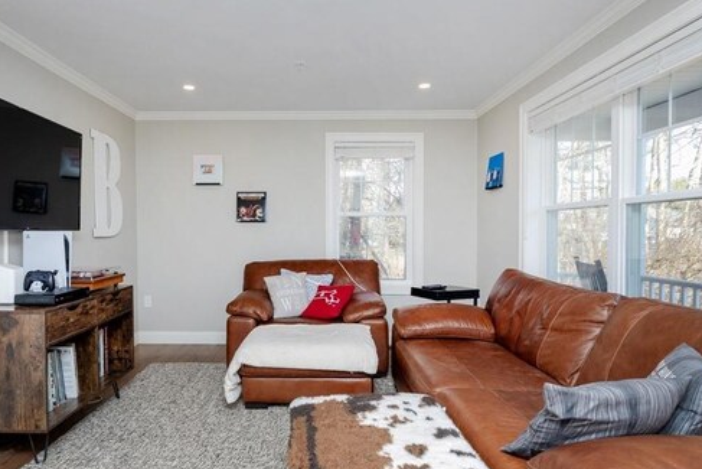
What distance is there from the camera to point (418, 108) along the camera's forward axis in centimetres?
420

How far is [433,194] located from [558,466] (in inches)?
141

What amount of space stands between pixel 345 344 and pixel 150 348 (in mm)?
2508

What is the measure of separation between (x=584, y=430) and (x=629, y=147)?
2014 millimetres

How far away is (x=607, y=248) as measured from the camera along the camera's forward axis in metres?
2.63

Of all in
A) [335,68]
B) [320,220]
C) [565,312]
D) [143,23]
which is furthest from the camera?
[320,220]

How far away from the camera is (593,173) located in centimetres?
279

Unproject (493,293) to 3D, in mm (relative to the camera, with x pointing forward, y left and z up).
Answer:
(2917, -999, -411)

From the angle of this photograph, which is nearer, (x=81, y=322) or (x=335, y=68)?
(x=81, y=322)

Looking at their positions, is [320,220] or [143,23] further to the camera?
[320,220]

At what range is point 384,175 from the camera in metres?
4.44

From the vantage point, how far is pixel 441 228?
4.38m

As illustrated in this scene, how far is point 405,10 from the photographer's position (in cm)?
232

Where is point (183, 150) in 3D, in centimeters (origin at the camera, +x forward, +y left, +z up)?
(435, 170, 86)

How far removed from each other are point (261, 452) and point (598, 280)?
2309 millimetres

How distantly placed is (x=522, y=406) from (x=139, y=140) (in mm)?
4240

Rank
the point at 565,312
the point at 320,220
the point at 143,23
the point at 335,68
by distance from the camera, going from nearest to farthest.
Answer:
1. the point at 565,312
2. the point at 143,23
3. the point at 335,68
4. the point at 320,220

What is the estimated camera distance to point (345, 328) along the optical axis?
297 cm

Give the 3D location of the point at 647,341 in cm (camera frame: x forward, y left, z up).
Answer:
(152, -109, -39)

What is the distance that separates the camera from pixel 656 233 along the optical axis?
2288 millimetres

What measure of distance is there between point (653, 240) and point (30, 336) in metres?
3.32

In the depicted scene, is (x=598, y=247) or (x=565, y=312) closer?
(x=565, y=312)

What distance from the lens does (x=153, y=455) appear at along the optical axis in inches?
86.9
